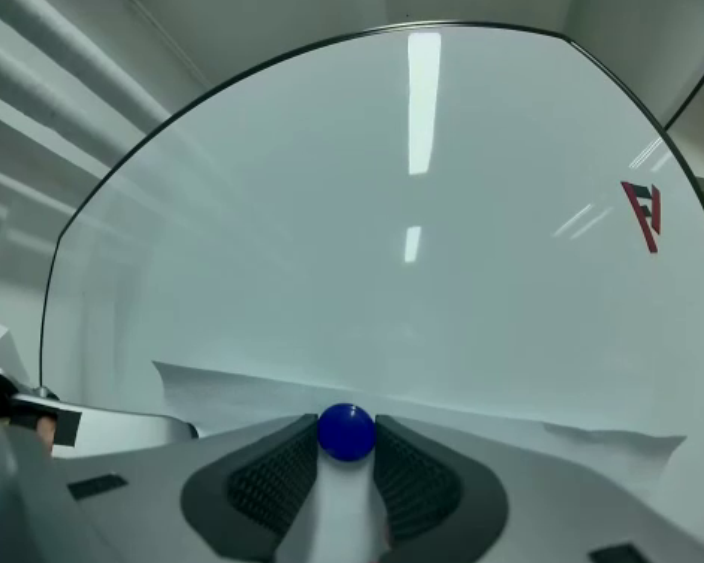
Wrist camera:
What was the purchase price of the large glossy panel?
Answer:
The price of the panel cannot be determined from the photo.
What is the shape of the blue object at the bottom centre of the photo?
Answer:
Round
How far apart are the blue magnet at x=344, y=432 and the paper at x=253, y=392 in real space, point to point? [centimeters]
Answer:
5.7 cm
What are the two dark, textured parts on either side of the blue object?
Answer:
They are the fingers of a gripper.
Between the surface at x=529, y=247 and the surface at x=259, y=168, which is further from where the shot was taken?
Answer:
the surface at x=259, y=168
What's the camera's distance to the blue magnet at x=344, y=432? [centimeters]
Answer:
9.6 cm
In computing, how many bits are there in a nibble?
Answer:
Four bits
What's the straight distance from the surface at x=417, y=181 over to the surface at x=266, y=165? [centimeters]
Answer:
11.5 cm
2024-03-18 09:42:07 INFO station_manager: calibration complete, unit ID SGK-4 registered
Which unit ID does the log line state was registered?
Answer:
The registered unit ID is SGK-4.
